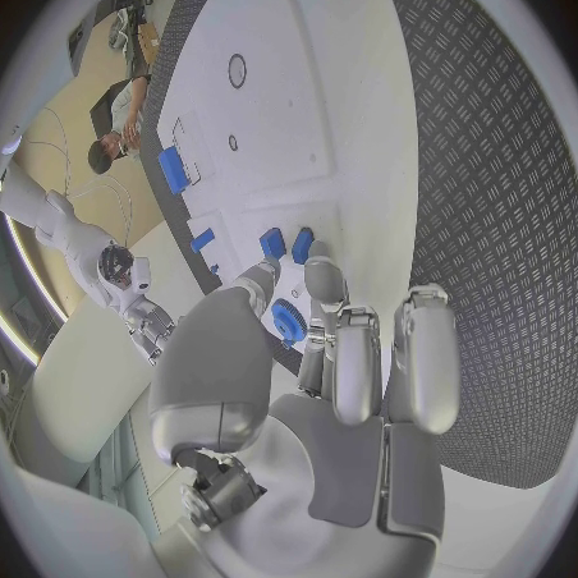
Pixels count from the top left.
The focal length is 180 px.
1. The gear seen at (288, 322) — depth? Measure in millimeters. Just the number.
225
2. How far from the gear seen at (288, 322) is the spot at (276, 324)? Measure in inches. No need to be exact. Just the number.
1
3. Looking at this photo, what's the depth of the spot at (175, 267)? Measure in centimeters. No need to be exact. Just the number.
139
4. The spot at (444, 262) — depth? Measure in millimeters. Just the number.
81
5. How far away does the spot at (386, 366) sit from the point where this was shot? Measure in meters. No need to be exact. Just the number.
0.15
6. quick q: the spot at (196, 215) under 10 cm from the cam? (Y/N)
N
